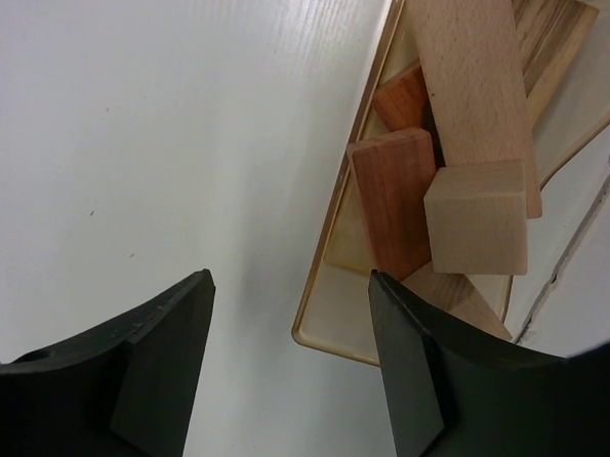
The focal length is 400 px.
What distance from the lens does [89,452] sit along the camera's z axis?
0.230 feet

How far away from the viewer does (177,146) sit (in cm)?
20.8

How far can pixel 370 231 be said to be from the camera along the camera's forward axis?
15.2cm

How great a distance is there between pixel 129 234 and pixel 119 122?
2.50 inches

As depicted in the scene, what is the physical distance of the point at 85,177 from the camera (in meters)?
0.222

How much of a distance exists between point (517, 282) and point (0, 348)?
13.42 inches

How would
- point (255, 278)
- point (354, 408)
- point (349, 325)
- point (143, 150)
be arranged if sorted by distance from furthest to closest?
point (354, 408), point (255, 278), point (143, 150), point (349, 325)

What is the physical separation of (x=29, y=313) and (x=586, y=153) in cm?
33.8

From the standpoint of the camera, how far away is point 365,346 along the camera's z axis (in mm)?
173

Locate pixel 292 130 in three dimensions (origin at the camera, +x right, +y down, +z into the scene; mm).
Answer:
(-6, -48, 199)

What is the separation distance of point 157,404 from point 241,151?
0.136 metres

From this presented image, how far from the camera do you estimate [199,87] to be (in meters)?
0.196

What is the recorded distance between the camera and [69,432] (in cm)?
6.3

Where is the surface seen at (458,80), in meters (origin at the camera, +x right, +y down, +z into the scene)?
(0.050, -0.049, 0.131)

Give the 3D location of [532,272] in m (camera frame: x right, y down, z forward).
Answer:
(0.120, 0.023, 0.210)

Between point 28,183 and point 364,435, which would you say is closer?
point 28,183

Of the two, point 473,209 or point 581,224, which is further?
point 581,224

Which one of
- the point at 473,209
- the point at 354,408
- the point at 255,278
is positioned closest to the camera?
the point at 473,209

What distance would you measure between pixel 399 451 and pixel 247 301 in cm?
14.7

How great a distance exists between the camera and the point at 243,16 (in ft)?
0.595

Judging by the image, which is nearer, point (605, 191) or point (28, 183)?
point (605, 191)

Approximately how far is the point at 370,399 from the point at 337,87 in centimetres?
19.2

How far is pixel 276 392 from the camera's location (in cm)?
26.6
